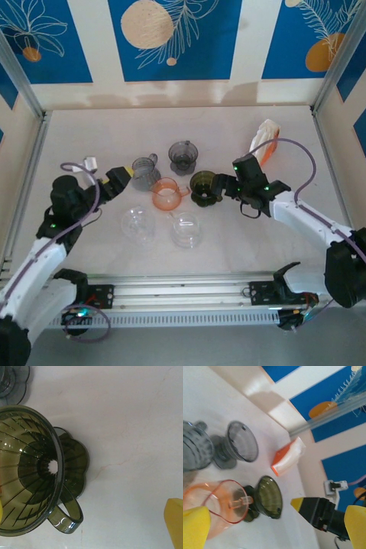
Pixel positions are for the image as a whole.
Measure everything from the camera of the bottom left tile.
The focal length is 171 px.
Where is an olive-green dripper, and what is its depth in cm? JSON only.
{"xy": [11, 471], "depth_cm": 18.3}
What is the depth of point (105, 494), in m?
0.190
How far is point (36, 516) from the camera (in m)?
0.134
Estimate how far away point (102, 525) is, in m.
0.188
